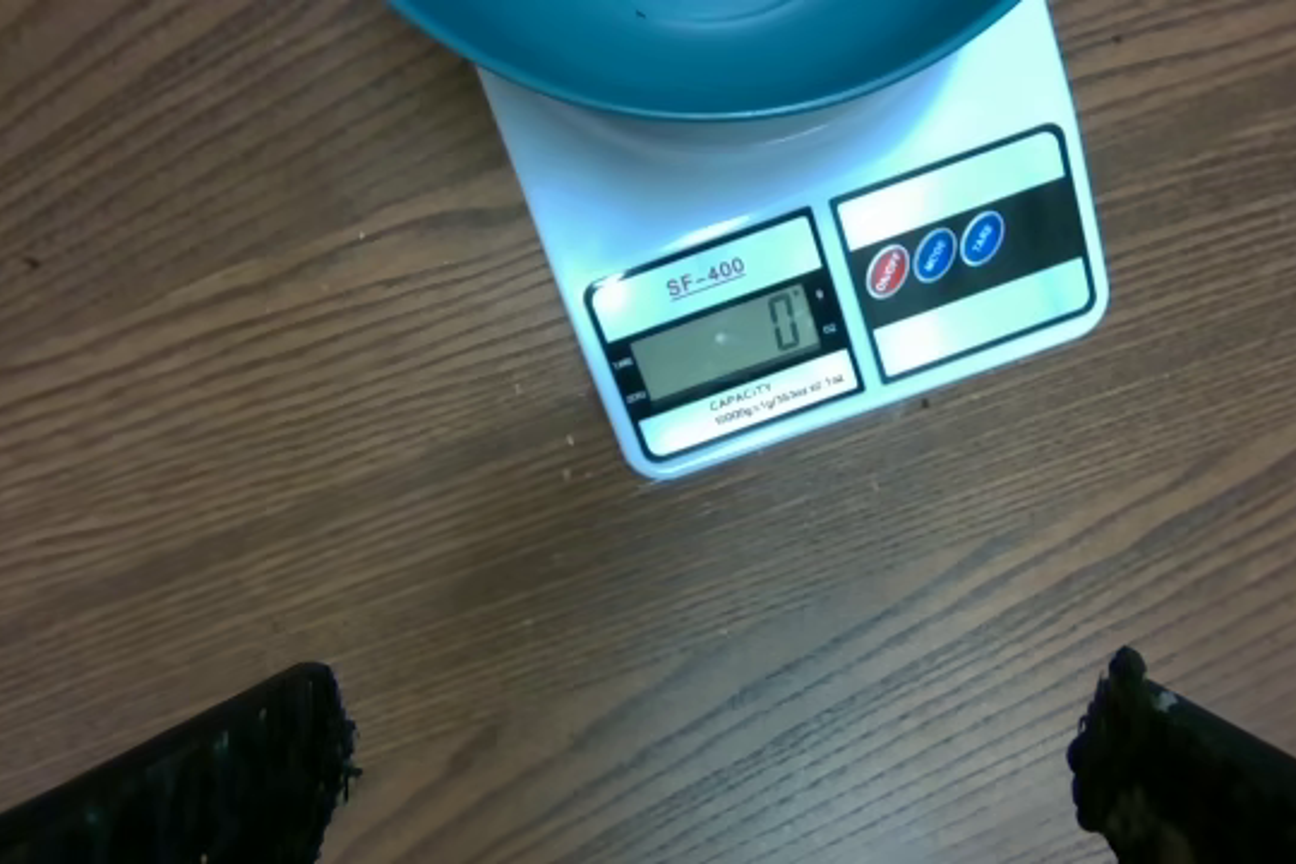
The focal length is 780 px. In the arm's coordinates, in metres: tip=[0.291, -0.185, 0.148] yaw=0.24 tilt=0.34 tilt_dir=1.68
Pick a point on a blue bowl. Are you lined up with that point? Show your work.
Blue bowl: at (649, 58)
Going straight down, the gripper lands at: (705, 481)
Gap right in the picture ≈ -0.015 m
Gap up in the picture ≈ 0.115 m
Picture right, in the arm's axes = (cos(yaw), sin(yaw)) = (cos(0.24), sin(0.24)) = (0.971, 0.238)
Picture up, in the arm's axes = (-sin(yaw), cos(yaw)) = (-0.238, 0.971)
Move = gap right × picture right + gap up × picture up = -0.015 × (0.971, 0.238) + 0.115 × (-0.238, 0.971) = (-0.042, 0.108) m
Goal = tip + move = (0.291, -0.185) + (-0.042, 0.108) = (0.249, -0.077) m
Length of the move = √((-0.042)² + 0.108²) = 0.116 m
Lined up (within 0.02 m)? 0.116 ≥ 0.02, so no
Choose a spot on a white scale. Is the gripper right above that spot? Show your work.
White scale: at (819, 260)
Going straight down, the gripper lands at: (705, 481)
Gap right in the picture ≈ 0.032 m
Gap up in the picture ≈ 0.067 m
Picture right, in the arm's axes = (cos(yaw), sin(yaw)) = (cos(0.24), sin(0.24)) = (0.971, 0.238)
Picture up, in the arm's axes = (-sin(yaw), cos(yaw)) = (-0.238, 0.971)
Move = gap right × picture right + gap up × picture up = 0.032 × (0.971, 0.238) + 0.067 × (-0.238, 0.971) = (0.015, 0.073) m
Goal = tip + move = (0.291, -0.185) + (0.015, 0.073) = (0.306, -0.112) m
Length of the move = √(0.015² + 0.073²) = 0.075 m
Lined up (within 0.02 m)? 0.075 ≥ 0.02, so no
